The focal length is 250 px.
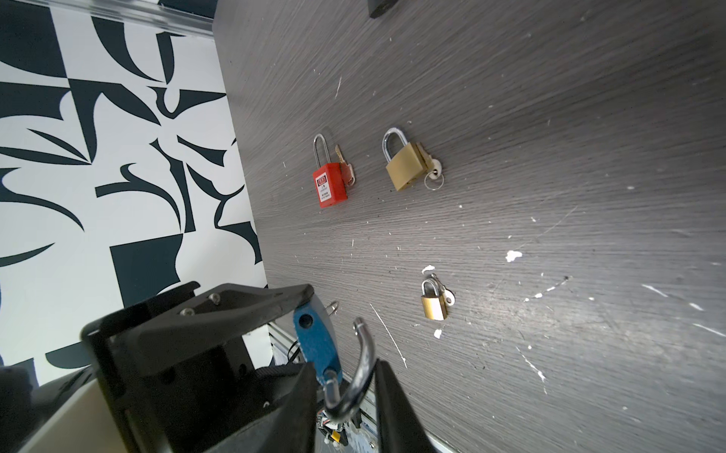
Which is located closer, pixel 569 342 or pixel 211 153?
pixel 569 342

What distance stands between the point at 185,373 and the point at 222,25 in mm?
679

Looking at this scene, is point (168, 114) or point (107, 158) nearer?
point (107, 158)

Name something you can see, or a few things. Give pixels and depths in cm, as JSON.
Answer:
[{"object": "red padlock", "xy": [329, 184], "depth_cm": 31.3}, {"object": "larger brass padlock", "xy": [407, 167], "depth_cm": 22.7}, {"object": "shackle", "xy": [363, 373], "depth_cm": 9.3}]

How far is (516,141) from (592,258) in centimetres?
7.9

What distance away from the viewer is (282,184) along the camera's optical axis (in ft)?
1.551

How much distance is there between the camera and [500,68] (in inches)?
6.54

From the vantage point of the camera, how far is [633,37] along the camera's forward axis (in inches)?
4.77

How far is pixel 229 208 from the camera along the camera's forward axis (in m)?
0.687

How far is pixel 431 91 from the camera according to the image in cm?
20.7

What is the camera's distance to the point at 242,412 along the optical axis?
0.134 metres

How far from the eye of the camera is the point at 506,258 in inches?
7.27

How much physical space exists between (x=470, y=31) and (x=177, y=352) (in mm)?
250

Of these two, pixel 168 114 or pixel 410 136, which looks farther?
pixel 168 114

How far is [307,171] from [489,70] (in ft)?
0.885

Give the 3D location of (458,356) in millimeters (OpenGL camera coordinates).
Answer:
(103, -111, -233)

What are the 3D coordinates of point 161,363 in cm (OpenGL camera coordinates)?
(-8.2, -5.6, -11.3)

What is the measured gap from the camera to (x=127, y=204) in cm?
56.9
